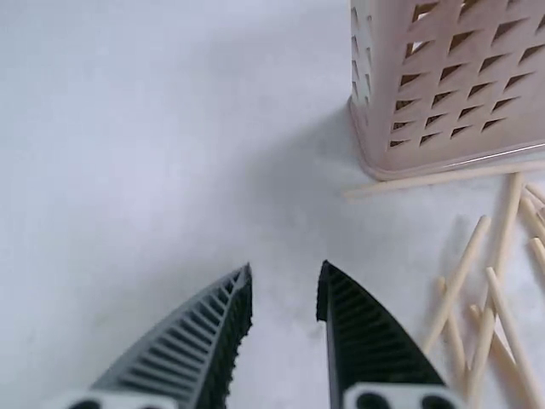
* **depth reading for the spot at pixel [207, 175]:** 24 centimetres
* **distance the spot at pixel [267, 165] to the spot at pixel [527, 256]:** 15 centimetres
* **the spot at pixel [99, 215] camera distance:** 24 centimetres
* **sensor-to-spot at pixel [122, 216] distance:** 24 centimetres
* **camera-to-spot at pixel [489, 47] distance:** 14 centimetres
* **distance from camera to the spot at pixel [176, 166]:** 25 centimetres
